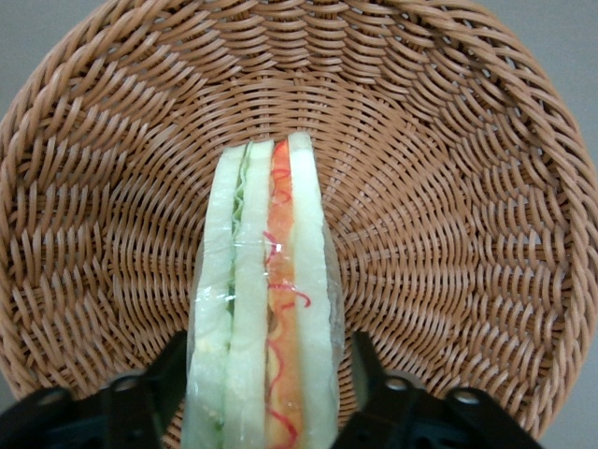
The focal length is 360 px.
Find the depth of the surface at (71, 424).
10.2 cm.

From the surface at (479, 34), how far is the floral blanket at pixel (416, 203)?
Not visible.

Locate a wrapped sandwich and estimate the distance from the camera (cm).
(267, 252), 13.7 cm

